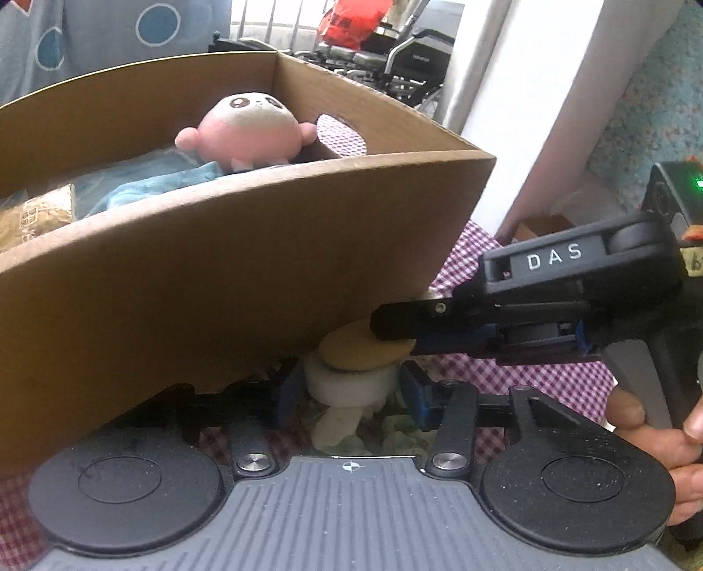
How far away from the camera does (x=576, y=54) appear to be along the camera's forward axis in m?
0.52

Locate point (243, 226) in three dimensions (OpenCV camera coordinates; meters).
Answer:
(-0.034, -0.020, 0.097)

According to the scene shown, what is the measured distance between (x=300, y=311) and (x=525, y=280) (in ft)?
0.32

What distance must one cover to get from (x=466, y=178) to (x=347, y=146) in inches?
11.52

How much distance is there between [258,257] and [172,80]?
27.5cm

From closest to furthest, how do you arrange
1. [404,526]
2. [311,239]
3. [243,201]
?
1. [404,526]
2. [243,201]
3. [311,239]

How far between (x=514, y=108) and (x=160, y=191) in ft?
3.03

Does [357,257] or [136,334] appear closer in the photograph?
[136,334]

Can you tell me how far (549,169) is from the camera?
33.02 inches

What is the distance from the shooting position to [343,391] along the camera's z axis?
0.14m

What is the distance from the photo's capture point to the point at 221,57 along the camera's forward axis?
256 millimetres

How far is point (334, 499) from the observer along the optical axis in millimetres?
52

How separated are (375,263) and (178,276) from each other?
98 mm

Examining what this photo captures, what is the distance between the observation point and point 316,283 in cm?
14.5

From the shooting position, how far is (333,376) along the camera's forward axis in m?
0.14

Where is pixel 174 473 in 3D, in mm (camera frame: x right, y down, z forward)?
(-36, 37, 52)

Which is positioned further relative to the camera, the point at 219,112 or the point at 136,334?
the point at 219,112

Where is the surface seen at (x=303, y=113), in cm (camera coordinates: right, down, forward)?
(-4.9, -17.7, 29.4)

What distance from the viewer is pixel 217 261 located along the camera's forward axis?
0.328 feet

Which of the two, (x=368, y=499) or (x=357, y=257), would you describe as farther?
(x=357, y=257)

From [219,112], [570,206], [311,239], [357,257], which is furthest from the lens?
[570,206]

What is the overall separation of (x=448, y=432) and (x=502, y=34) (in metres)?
1.06

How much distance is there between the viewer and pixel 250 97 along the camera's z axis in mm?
245
